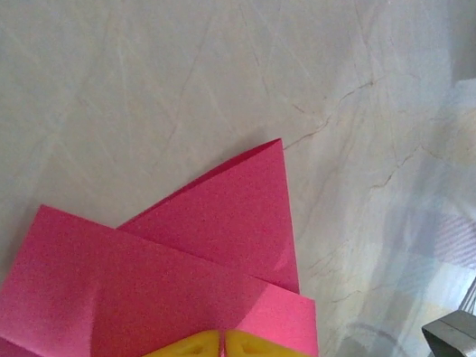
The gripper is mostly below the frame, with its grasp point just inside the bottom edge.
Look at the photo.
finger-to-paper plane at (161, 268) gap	3.3 centimeters.
